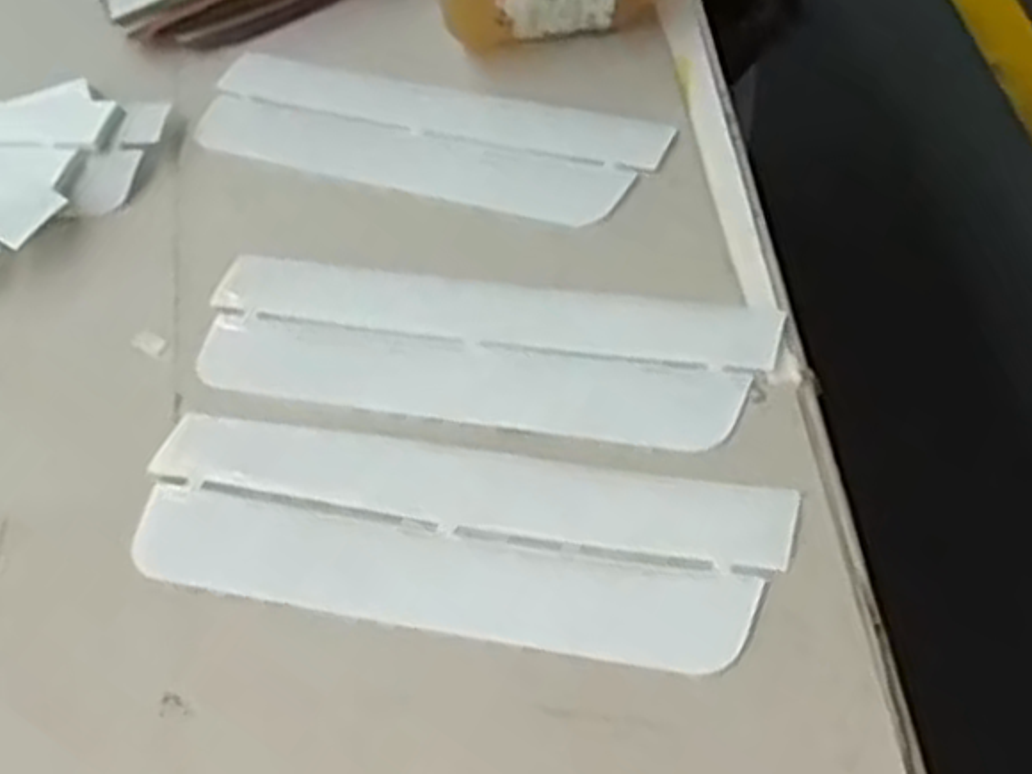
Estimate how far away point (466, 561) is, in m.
0.43
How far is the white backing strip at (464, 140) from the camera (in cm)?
57.9
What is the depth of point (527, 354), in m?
0.48
